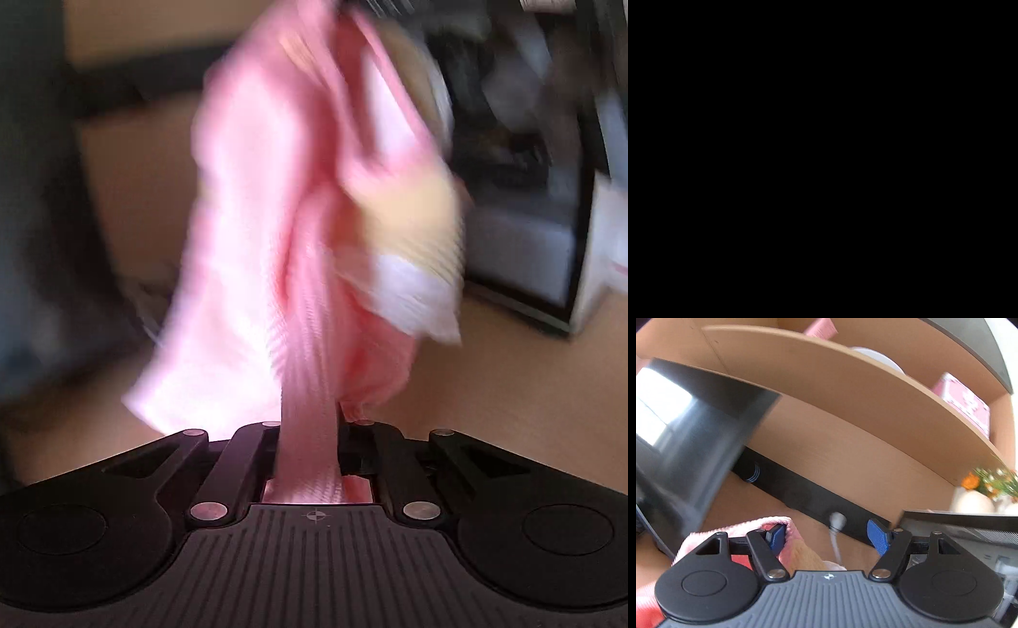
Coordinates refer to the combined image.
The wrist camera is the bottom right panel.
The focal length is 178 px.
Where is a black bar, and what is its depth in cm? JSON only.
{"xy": [803, 494], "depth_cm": 41.5}
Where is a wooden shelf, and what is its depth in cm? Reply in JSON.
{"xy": [851, 389], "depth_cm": 33.9}
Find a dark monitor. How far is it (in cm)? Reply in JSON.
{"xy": [684, 437], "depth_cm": 24.0}
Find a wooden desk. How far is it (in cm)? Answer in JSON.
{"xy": [743, 499], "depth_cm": 40.9}
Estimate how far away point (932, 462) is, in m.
0.440
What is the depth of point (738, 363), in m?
0.346
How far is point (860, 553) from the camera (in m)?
0.432
